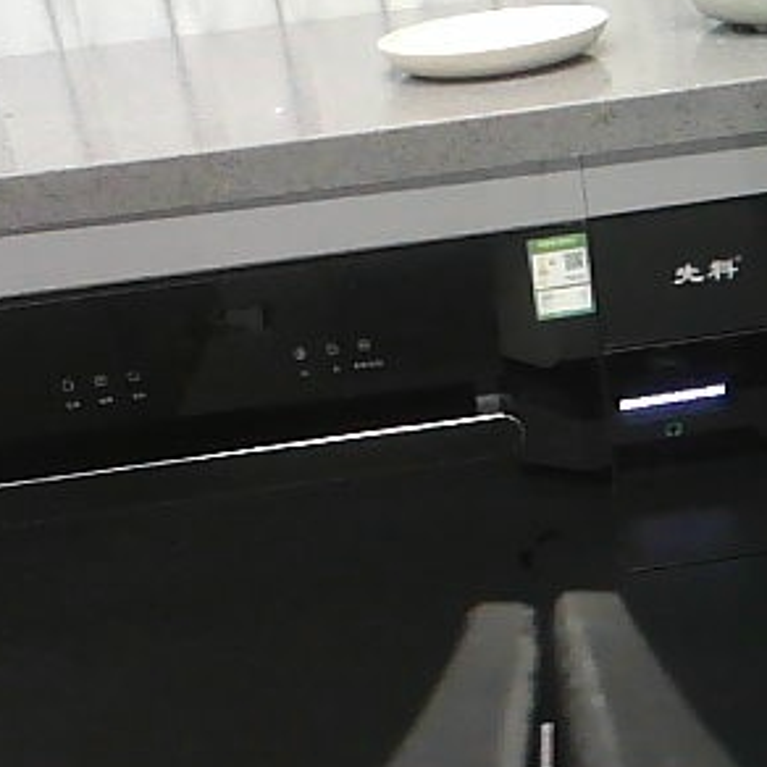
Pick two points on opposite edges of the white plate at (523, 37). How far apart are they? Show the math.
Real size ≈ 17.2 cm
Opposite edges: (389, 58), (602, 26)
Size in the image = sqrt((602 - 389)^2 + (58 - 26)^2) = 215 px
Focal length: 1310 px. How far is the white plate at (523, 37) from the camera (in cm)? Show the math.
Distance = focal length * real size / size in the image = 1310 * 17.2 / 215 = 104.8 cm
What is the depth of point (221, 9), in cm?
150.7
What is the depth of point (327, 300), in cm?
98.2
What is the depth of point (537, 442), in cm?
104.2
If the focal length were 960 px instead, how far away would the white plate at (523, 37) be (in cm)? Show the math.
Distance = focal length * real size / size in the image = 960 * 17.2 / 215 = 76.8 cm
